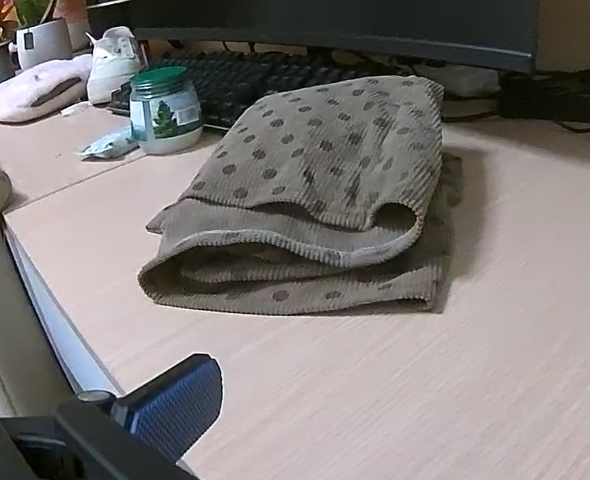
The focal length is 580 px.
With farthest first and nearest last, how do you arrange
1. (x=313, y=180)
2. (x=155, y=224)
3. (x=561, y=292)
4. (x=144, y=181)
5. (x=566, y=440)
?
(x=144, y=181) > (x=155, y=224) > (x=313, y=180) > (x=561, y=292) > (x=566, y=440)

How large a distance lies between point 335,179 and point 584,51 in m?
0.371

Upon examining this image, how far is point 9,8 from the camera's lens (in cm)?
113.0

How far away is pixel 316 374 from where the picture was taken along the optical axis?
294 mm

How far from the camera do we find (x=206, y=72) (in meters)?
0.727

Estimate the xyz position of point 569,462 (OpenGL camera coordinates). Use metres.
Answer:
(0.111, -0.095, -0.213)

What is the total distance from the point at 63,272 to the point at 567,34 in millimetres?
559

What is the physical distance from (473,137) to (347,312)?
29.2 centimetres

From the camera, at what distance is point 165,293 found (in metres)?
0.377

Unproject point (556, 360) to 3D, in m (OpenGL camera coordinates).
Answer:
(0.128, -0.062, -0.268)

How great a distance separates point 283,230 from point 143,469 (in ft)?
0.977

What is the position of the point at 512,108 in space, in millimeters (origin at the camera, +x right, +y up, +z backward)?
(229, 140, -582)

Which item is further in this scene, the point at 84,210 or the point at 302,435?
the point at 84,210

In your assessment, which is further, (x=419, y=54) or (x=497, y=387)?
(x=419, y=54)

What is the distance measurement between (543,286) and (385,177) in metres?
0.118

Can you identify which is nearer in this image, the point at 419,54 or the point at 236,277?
the point at 236,277

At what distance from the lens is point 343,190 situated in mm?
383

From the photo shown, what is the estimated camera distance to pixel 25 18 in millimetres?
1205

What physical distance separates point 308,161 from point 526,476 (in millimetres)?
252

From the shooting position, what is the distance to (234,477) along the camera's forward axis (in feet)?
0.797

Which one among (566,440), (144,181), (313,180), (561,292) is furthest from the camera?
(144,181)

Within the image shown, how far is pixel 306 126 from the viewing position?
0.425m

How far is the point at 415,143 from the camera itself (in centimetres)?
37.5
